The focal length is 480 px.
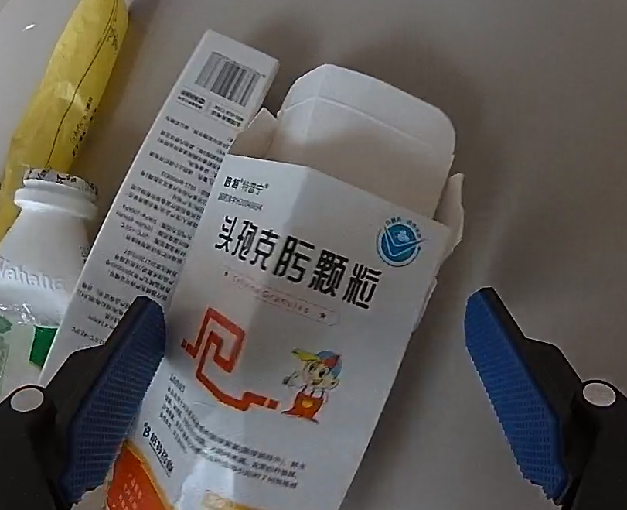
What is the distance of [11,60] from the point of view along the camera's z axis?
23.0 centimetres

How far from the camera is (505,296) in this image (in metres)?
0.129

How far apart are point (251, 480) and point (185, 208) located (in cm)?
7.0

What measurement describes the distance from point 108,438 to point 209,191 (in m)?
0.069

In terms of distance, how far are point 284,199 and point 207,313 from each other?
3.1cm

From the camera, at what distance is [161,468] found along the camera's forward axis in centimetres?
10.2

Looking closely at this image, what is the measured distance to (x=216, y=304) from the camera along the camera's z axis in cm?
10.5

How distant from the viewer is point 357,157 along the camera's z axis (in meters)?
0.117

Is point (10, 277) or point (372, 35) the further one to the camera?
point (372, 35)

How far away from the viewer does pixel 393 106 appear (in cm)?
12.0

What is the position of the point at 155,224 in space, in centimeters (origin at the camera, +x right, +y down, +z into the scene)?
(-4.1, -0.7, 12.0)

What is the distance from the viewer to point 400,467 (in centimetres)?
12.7

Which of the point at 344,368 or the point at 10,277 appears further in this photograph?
the point at 10,277

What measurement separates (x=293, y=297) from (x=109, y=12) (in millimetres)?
158

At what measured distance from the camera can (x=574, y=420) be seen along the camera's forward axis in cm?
7.1

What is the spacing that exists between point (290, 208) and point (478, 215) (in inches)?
2.58

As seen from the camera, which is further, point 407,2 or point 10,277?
point 407,2

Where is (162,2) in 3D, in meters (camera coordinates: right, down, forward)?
(-0.075, -0.120, 0.199)

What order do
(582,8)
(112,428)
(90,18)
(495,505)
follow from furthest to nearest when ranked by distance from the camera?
(90,18), (582,8), (495,505), (112,428)

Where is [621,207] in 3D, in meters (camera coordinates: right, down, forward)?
(0.095, -0.011, 0.124)

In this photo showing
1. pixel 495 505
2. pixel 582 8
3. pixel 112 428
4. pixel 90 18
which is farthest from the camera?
pixel 90 18

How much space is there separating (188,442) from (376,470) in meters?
0.058

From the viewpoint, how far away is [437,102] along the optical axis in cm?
14.8
